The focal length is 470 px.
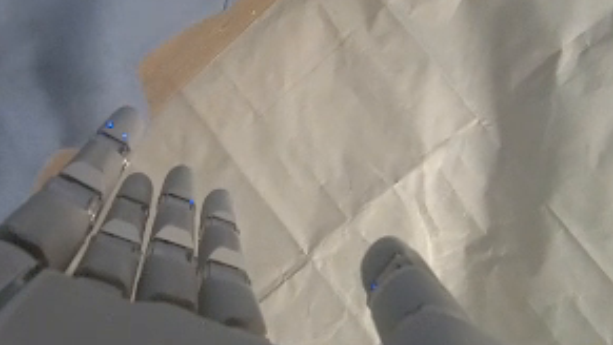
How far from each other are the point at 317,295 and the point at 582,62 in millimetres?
366

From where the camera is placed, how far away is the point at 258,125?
583 millimetres

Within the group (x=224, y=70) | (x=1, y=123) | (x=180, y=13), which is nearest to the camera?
(x=1, y=123)

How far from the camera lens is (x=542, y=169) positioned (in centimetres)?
57.4

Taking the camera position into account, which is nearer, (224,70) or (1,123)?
(1,123)

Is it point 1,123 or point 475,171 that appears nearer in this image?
point 1,123

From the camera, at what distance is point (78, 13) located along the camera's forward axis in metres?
0.187

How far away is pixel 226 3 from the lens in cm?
33.0

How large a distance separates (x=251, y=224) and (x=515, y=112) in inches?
12.44

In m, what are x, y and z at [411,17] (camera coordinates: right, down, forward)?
(0.114, -0.165, 0.591)

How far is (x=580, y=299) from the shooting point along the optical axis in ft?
1.867

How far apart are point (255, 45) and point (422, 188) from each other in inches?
9.99

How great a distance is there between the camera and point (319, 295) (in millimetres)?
598

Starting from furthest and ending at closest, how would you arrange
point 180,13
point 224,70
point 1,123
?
point 224,70 > point 180,13 > point 1,123

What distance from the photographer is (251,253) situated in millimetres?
587

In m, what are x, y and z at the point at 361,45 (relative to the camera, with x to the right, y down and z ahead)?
(0.058, -0.139, 0.590)

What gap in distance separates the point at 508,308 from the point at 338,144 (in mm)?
259

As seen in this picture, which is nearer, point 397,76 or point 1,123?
point 1,123

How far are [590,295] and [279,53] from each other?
0.417 m

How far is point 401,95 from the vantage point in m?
0.590

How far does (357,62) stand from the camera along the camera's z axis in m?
0.590

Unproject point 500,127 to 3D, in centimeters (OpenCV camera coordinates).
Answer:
(20.8, -4.5, 58.8)

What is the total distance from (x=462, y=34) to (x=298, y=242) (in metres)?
0.290
